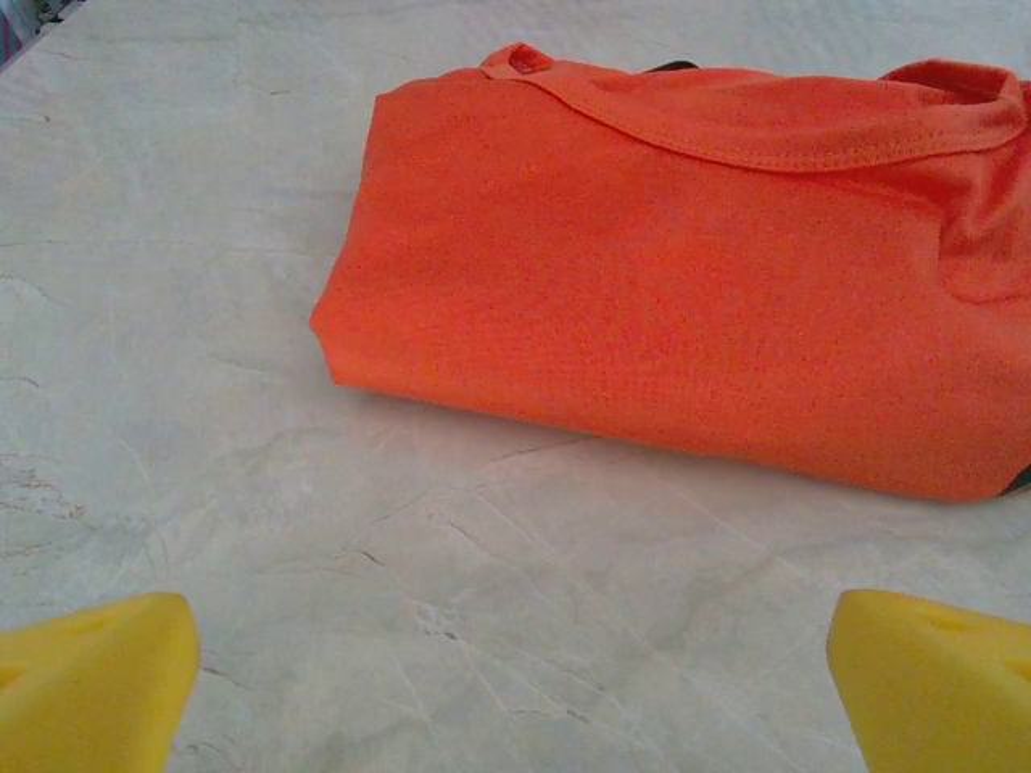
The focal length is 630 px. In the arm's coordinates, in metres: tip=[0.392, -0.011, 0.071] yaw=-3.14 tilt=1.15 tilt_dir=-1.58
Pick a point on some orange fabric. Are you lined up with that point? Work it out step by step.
Orange fabric: at (743, 264)
Spot straight below the gripper: (502, 713)
Offset right in the picture ≈ 0.061 m
Offset up in the picture ≈ 0.098 m
Picture right, in the arm's axes = (cos(yaw), sin(yaw)) = (cos(-3.14), sin(-3.14)) = (-1.000, -0.002)
Picture up, in the arm's axes = (-sin(yaw), cos(yaw)) = (0.002, -1.000)
Move = offset right · picture right + offset up · picture up = 0.061 · (-1.000, -0.002) + 0.098 · (0.002, -1.000) = (-0.061, -0.098) m
Target = tip + move = (0.392, -0.011) + (-0.061, -0.098) = (0.331, -0.109) m
Length of the move = √((-0.061)² + (-0.098)²) = 0.115 m
Lined up (within 0.02 m)? 0.115 ≥ 0.02, so no
